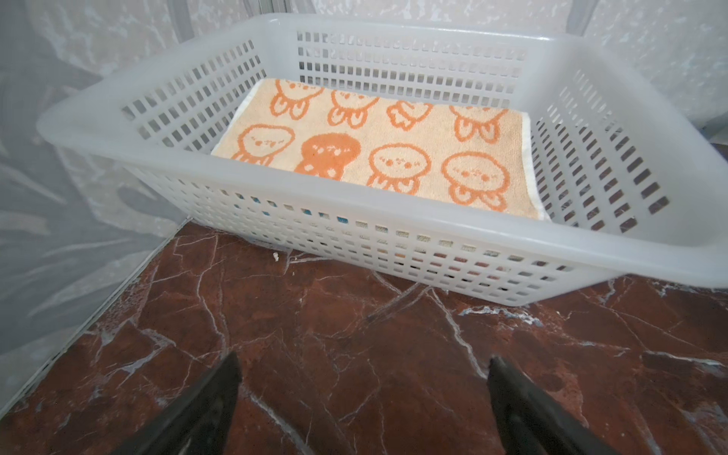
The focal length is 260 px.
Prompt: What's the distance between the gripper's fingertips and the white basket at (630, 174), in m? Tell me briefly.
Response: It measures 0.170 m.

